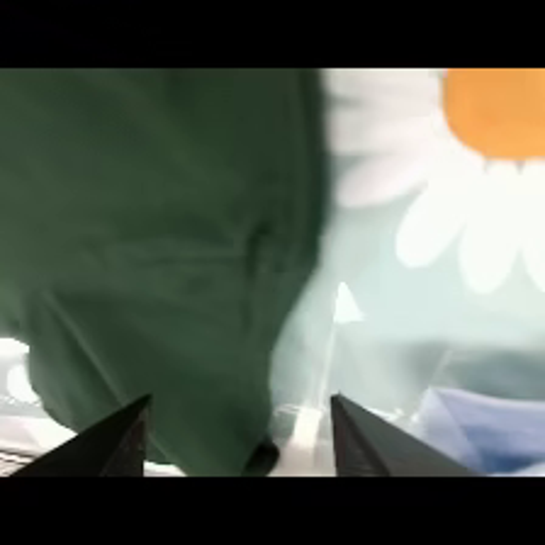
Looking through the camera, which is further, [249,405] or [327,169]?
[249,405]

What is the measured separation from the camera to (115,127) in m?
0.210

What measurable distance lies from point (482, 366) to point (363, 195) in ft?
0.249

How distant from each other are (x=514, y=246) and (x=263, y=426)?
0.550ft

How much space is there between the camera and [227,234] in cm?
21.4

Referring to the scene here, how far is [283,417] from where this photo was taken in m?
0.284

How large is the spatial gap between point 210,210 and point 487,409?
0.128m

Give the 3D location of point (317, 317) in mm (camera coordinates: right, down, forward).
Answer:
(32, 6, 223)

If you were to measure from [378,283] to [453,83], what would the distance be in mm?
72

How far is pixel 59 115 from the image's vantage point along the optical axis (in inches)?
8.68

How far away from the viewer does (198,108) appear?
0.611 ft

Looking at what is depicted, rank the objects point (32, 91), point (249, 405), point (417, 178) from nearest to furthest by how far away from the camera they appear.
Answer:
1. point (417, 178)
2. point (32, 91)
3. point (249, 405)

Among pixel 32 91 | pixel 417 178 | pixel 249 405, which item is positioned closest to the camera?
pixel 417 178

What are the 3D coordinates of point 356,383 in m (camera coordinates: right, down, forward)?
(0.051, 0.034, 0.238)

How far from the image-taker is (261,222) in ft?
0.670

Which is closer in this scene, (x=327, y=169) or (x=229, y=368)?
(x=327, y=169)

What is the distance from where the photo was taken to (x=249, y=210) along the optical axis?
0.203 metres

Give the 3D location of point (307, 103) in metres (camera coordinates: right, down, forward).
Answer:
(0.021, -0.060, 0.167)

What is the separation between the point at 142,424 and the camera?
17.7 cm

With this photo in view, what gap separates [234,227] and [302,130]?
0.165 feet

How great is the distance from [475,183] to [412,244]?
0.096 feet

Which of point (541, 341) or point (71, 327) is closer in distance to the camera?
point (541, 341)

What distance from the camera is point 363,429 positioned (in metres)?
0.163
